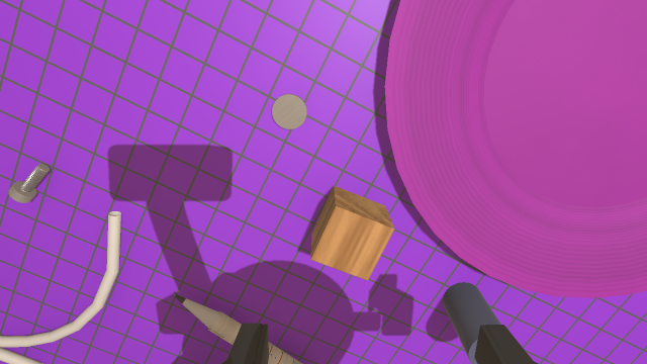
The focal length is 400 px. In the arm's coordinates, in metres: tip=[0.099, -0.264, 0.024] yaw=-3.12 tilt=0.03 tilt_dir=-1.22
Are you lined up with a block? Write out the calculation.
Block: at (351, 234)
Going straight down, the gripper lands at: (358, 257)
Error right in the image ≈ -0.004 m
Error up in the image ≈ 0.013 m
Image right, in the arm's axes = (cos(yaw), sin(yaw)) = (cos(-3.12), sin(-3.12)) = (-1.000, -0.022)
Image up, in the arm's axes = (-sin(yaw), cos(yaw)) = (0.022, -1.000)
Move = error right × image right + error up × image up = -0.004 × (-1.000, -0.022) + 0.013 × (0.022, -1.000) = (0.004, -0.013) m
Target = tip + move = (0.099, -0.264) + (0.004, -0.013) = (0.103, -0.277) m
Distance to move = √(0.004² + (-0.013)²) = 0.014 m
Lined up (within 0.02 m)? 0.014 < 0.02, so yes
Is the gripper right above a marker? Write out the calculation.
Marker: at (229, 329)
Going straight down, the gripper lands at: (358, 257)
Error right in the image ≈ -0.073 m
Error up in the image ≈ -0.061 m
Image right, in the arm's axes = (cos(yaw), sin(yaw)) = (cos(-3.12), sin(-3.12)) = (-1.000, -0.022)
Image up, in the arm's axes = (-sin(yaw), cos(yaw)) = (0.022, -1.000)
Move = error right × image right + error up × image up = -0.073 × (-1.000, -0.022) + (-0.061) × (0.022, -1.000) = (0.072, 0.063) m
Target = tip + move = (0.099, -0.264) + (0.072, 0.063) = (0.171, -0.201) m
Distance to move = √(0.072² + 0.063²) = 0.096 m
Lined up (within 0.02 m)? 0.096 ≥ 0.02, so no
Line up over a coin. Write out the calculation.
Coin: at (289, 111)
Going straight down, the gripper lands at: (358, 257)
Error right in the image ≈ -0.037 m
Error up in the image ≈ 0.069 m
Image right, in the arm's axes = (cos(yaw), sin(yaw)) = (cos(-3.12), sin(-3.12)) = (-1.000, -0.022)
Image up, in the arm's axes = (-sin(yaw), cos(yaw)) = (0.022, -1.000)
Move = error right × image right + error up × image up = -0.037 × (-1.000, -0.022) + 0.069 × (0.022, -1.000) = (0.039, -0.068) m
Target = tip + move = (0.099, -0.264) + (0.039, -0.068) = (0.138, -0.332) m
Distance to move = √(0.039² + (-0.068)²) = 0.078 m
Already lined up (within 0.02 m)? 0.078 ≥ 0.02, so no
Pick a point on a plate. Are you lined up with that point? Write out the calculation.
Plate: at (527, 137)
Going straight down, the gripper lands at: (358, 257)
Error right in the image ≈ 0.089 m
Error up in the image ≈ 0.058 m
Image right, in the arm's axes = (cos(yaw), sin(yaw)) = (cos(-3.12), sin(-3.12)) = (-1.000, -0.022)
Image up, in the arm's axes = (-sin(yaw), cos(yaw)) = (0.022, -1.000)
Move = error right × image right + error up × image up = 0.089 × (-1.000, -0.022) + 0.058 × (0.022, -1.000) = (-0.088, -0.060) m
Target = tip + move = (0.099, -0.264) + (-0.088, -0.060) = (0.011, -0.324) m
Distance to move = √((-0.088)² + (-0.060)²) = 0.107 m
Lined up (within 0.02 m)? 0.107 ≥ 0.02, so no
